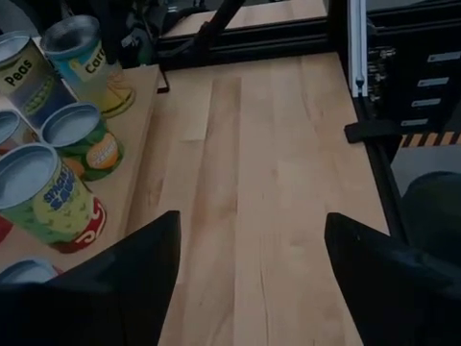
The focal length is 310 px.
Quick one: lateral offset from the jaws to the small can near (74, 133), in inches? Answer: Just about 7 in to the left.
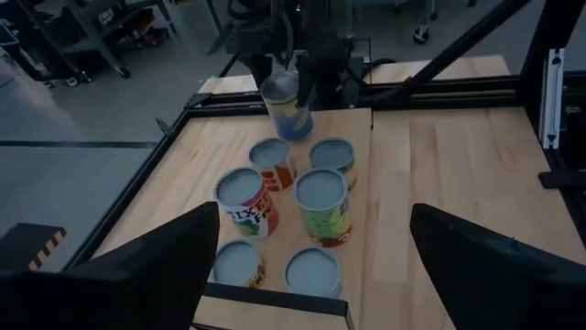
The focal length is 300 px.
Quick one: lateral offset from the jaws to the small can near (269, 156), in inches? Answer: Just about 2 in to the left.
